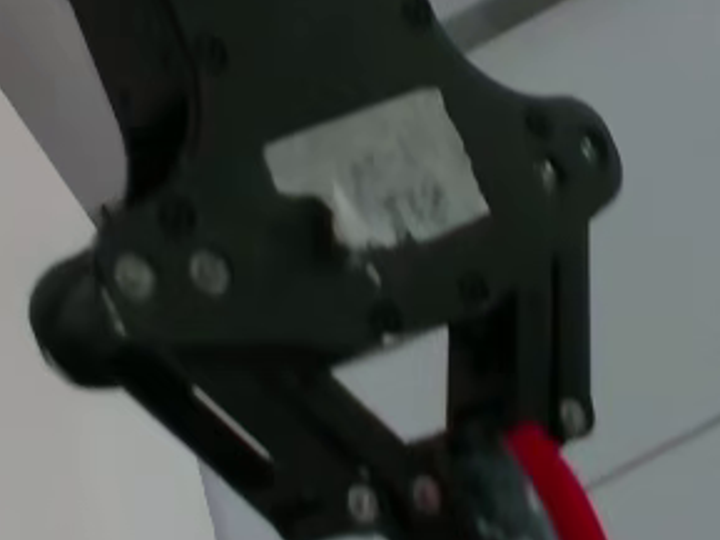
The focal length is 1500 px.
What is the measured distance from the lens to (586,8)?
795mm

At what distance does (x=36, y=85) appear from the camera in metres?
0.835

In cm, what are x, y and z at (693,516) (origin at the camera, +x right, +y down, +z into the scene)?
(11.9, 8.8, 53.4)

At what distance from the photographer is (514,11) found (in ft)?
2.662

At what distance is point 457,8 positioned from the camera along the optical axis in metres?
0.812

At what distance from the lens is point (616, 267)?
2.109 feet

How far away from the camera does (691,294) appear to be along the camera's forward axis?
2.007 feet

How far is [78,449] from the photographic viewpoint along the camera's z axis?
0.619 m

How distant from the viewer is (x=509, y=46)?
2.633ft

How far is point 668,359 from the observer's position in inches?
23.34
